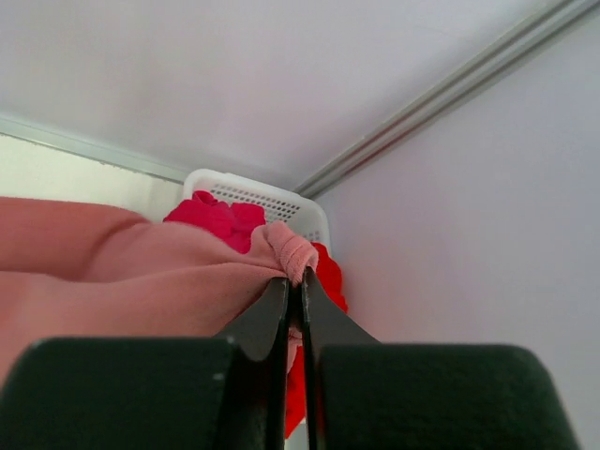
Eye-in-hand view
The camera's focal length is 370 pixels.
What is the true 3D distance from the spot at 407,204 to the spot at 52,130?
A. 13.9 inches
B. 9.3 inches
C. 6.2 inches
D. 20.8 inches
D. 20.8 inches

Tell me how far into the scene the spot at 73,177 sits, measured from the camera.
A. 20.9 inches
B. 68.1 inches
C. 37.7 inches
A. 20.9 inches

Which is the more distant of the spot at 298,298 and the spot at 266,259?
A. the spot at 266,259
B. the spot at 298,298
A. the spot at 266,259

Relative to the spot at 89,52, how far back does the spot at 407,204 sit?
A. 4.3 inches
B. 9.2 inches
A. 4.3 inches

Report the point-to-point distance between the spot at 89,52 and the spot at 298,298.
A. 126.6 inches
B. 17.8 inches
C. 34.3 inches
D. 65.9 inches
B. 17.8 inches

